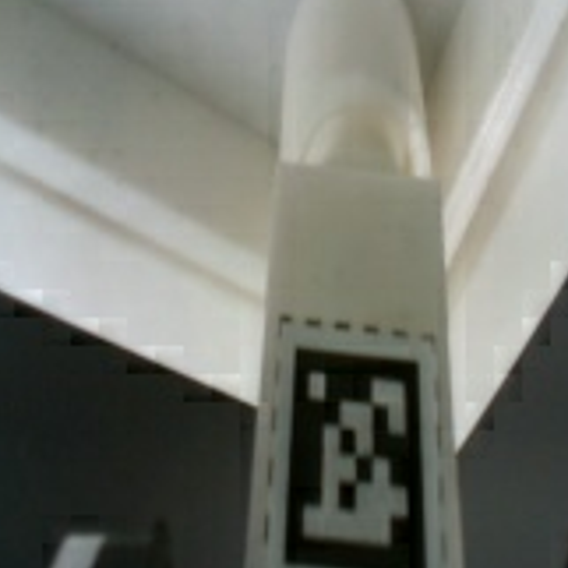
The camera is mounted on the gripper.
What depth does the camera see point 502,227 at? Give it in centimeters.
12.2cm
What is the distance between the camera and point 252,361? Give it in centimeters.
14.6cm
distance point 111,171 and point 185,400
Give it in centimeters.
8.2cm
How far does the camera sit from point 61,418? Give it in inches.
8.1in
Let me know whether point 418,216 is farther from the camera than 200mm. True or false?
false
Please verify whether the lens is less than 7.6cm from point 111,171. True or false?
false
